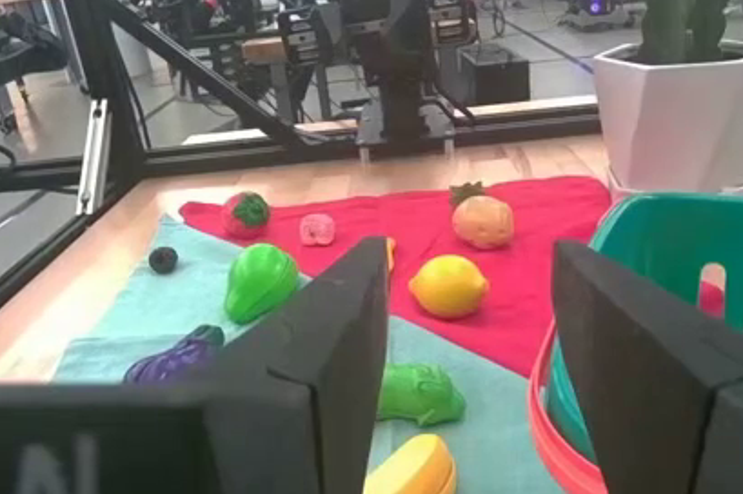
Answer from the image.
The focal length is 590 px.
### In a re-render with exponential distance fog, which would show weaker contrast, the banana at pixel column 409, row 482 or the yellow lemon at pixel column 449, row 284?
the yellow lemon

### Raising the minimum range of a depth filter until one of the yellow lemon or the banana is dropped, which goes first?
the banana

